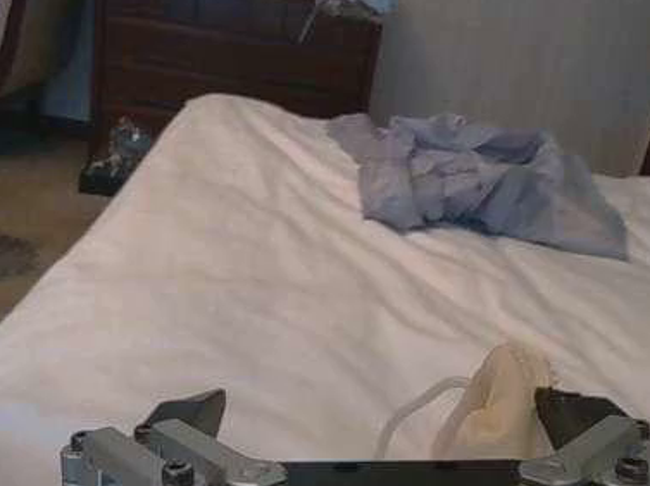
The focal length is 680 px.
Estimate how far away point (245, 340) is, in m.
0.532
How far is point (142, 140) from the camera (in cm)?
283.4
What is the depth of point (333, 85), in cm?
287.0
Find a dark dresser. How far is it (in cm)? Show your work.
Position in the image: (176, 38)
Opposite edges: (94, 54), (375, 61)
Size in the image = sqrt((375 - 94)^2 + (61 - 54)^2) = 281 px
True size ≈ 114.8 cm
Depth = focal length * true size / size in the image = 680 * 114.8 / 281 = 277.8 cm
